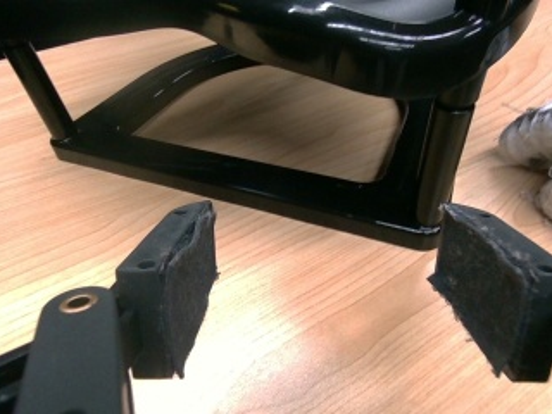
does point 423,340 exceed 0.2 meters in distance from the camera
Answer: nope
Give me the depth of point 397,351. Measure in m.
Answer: 0.154
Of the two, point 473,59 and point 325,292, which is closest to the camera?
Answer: point 473,59
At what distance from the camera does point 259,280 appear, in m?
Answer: 0.185
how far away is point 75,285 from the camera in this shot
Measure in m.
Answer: 0.194
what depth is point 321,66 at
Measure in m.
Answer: 0.134
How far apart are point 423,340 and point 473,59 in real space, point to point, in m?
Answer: 0.111
